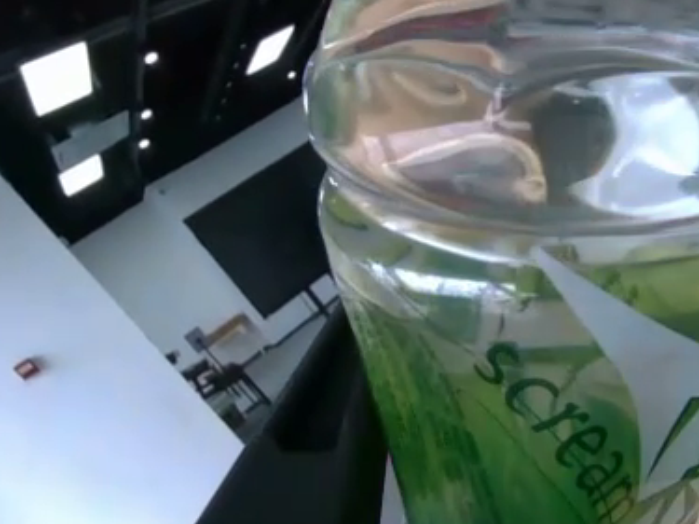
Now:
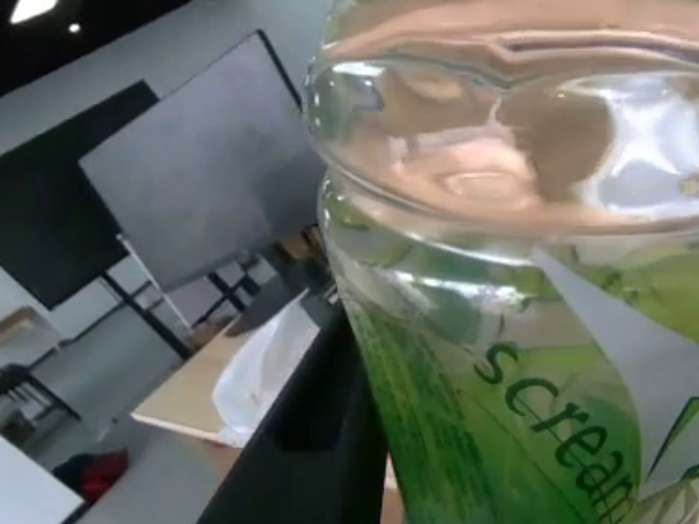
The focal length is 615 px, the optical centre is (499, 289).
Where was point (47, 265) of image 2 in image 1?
[262, 280]
